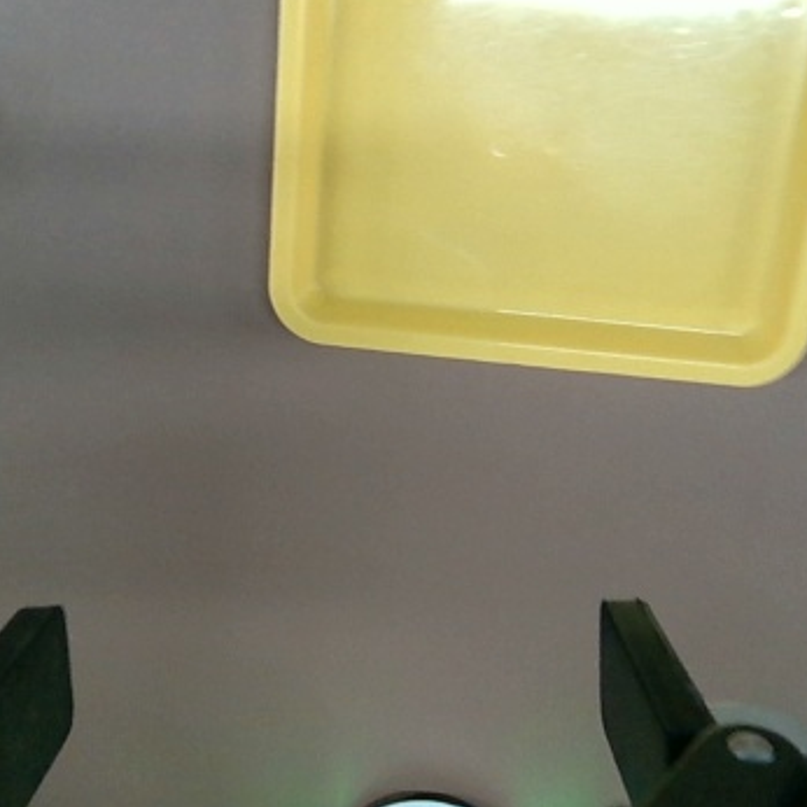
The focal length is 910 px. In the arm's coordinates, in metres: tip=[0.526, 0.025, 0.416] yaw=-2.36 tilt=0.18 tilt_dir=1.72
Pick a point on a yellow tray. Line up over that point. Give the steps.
Yellow tray: pixel (530, 339)
Going straight down, the gripper lands at: (444, 211)
Gap right in the image ≈ 0.055 m
Gap up in the image ≈ -0.078 m
Image right, in the arm's axes = (cos(yaw), sin(yaw)) = (cos(-2.36), sin(-2.36)) = (-0.710, -0.704)
Image up, in the arm's axes = (-sin(yaw), cos(yaw)) = (0.704, -0.710)
Move = gap right × image right + gap up × image up = 0.055 × (-0.710, -0.704) + (-0.078) × (0.704, -0.710) = (-0.094, 0.017) m
New position = tip + move = (0.526, 0.025) + (-0.094, 0.017) = (0.432, 0.042) m
Length of the move = √((-0.094)² + 0.017²) = 0.096 m
Lined up before moving (within 0.02 m)? 0.096 ≥ 0.02, so no
